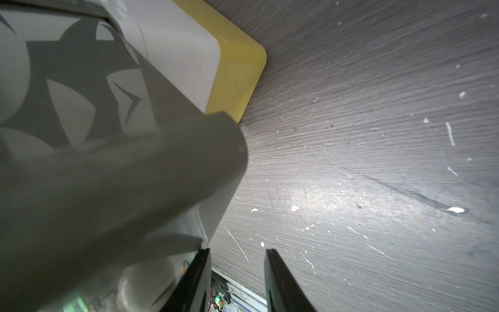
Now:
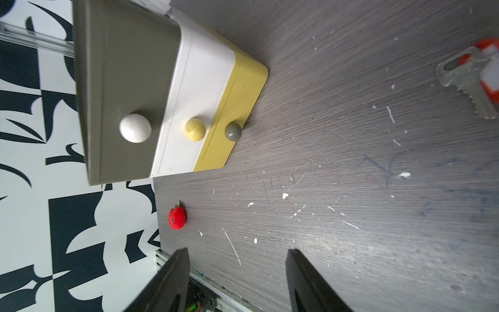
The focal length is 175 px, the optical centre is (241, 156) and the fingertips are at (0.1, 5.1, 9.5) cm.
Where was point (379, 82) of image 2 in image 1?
[441, 85]
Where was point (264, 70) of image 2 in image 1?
[262, 54]
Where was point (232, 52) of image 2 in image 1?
[214, 42]
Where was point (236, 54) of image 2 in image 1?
[219, 42]
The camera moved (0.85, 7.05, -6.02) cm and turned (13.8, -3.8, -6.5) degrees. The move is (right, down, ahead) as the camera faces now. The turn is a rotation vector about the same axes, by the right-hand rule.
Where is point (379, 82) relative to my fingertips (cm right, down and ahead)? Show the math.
Match in image 1: (441, 85)
Lens distortion: small
With the camera's turn undone = (441, 85) rotated by (-13.8, 3.8, 6.5) degrees = (463, 150)
Parallax in x = 463 - 379 = 84 px
Pixels from centre = 463 - 241 = 222 px
Depth = (focal length × move right - pixels from centre × move ahead) / parallax = (175 × 0.85 - 222 × (-6.02)) / 84 = (148.75 - (-1336.44)) / 84 = 1485.19 / 84 = 17.7 cm
Right of the camera ≈ 14.1 cm
Down from the camera ≈ -7.1 cm
From the fingertips = (right, down, depth) - fingertips = (14.1, -7.1, 17.7) - (0.1, 5.1, 9.5) = (14.0, -12.2, 8.2) cm
Between the fingers? no
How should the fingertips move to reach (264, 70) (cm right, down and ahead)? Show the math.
Match in image 1: (262, 54)
Lens distortion: small
With the camera's turn undone = (262, 54) rotated by (-13.8, 3.8, 6.5) degrees = (279, 107)
Parallax in y = 107 - 70 = 37 px
Pixels from centre = 107 - 156 = -49 px
Depth = (focal length × move down - pixels from centre × move ahead) / parallax = (175 × 7.05 - (-49) × (-6.02)) / 37 = (1233.75 - 294.98) / 37 = 938.77 / 37 = 25.4 cm
Right of the camera ≈ 3.5 cm
Down from the camera ≈ -11.7 cm
From the fingertips = (right, down, depth) - fingertips = (3.5, -11.7, 25.4) - (0.1, 5.1, 9.5) = (3.4, -16.8, 15.9) cm
Between the fingers? no
